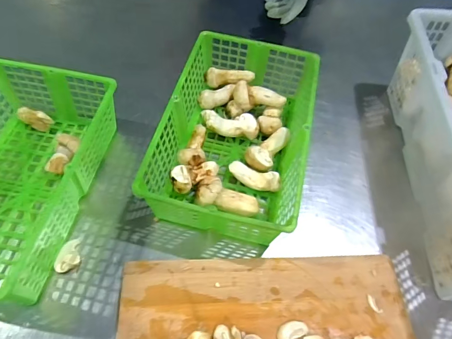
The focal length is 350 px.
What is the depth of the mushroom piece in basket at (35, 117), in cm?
59.6
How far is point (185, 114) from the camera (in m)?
0.52
